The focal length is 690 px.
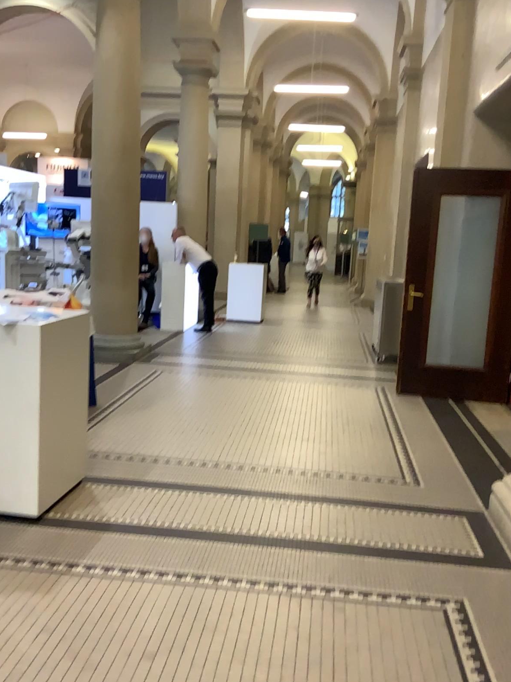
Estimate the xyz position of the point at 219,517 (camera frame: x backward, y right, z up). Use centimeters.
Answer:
(-359, -19, -91)

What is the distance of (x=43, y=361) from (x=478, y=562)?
90.8 inches

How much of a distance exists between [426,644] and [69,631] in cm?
131

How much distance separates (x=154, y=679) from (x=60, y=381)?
5.89ft

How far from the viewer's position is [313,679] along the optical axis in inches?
91.4

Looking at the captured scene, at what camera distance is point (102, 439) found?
4.77 m

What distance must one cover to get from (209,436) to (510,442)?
210 cm

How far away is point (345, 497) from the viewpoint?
3.89 metres

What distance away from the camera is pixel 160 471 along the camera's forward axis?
421 cm

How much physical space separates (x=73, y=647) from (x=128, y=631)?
21 cm

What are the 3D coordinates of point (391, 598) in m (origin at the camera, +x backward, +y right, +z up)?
(-2.86, 0.56, -1.07)

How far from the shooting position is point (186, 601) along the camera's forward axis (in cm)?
277

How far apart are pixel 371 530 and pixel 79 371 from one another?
1.81 metres

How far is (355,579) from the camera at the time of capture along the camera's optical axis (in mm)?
3014

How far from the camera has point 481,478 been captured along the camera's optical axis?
4.15 meters

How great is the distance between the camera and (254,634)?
2.56m

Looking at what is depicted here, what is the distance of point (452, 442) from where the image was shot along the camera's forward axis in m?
4.80

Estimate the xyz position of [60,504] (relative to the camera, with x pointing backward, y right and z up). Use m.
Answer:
(-3.67, -1.03, -0.86)
